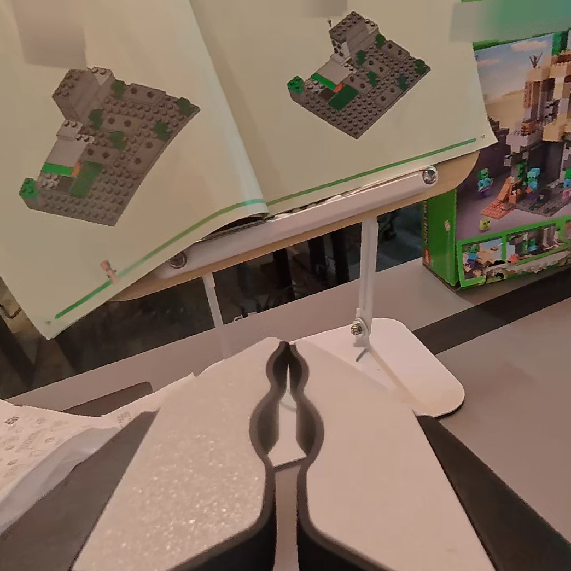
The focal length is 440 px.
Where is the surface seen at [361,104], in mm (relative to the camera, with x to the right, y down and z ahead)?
(53, -118, 336)

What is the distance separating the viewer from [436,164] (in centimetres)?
36.1

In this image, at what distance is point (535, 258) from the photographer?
51.4cm

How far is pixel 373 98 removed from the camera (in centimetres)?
34.0

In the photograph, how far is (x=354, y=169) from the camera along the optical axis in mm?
329

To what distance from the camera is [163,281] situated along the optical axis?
0.29 metres

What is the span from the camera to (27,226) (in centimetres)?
26.4

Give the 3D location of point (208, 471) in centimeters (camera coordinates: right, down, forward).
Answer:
(-1.4, 3.4, 7.5)

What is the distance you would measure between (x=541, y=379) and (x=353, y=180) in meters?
0.23

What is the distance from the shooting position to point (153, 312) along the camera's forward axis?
2236mm

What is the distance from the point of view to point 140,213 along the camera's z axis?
0.26 m

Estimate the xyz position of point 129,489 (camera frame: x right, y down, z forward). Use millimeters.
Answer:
(-27, 35, 71)

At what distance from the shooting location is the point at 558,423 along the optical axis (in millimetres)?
318

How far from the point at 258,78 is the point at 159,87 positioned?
74mm
